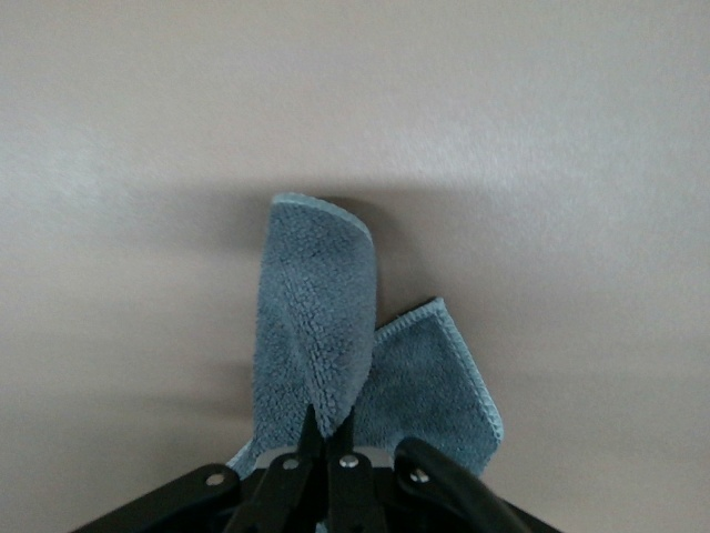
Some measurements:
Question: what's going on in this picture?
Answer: a black gripper is holding a fuzzy blue cloth in front of a plain, slightly shiny beige surface.

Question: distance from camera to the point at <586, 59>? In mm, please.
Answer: 170 millimeters.

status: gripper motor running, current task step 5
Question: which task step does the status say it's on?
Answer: step 5

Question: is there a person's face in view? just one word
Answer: no

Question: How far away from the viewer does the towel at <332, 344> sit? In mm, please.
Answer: 142 millimeters.

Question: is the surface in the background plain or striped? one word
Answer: plain

